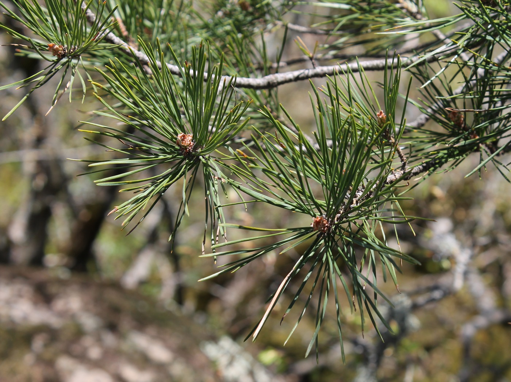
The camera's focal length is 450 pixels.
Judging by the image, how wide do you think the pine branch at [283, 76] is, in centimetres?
0.7 cm.
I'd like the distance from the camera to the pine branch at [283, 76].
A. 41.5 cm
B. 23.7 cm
B
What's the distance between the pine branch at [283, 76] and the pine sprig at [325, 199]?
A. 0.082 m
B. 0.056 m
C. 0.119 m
A
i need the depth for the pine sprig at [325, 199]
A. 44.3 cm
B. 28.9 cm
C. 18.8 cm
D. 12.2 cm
C
